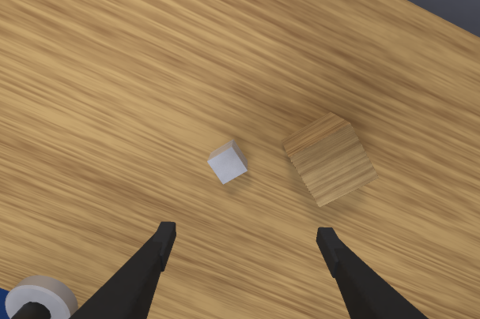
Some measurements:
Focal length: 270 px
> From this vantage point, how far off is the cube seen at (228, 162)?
0.267 m
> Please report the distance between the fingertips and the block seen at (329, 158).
0.113 m
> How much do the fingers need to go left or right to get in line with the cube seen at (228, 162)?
0.014 m left
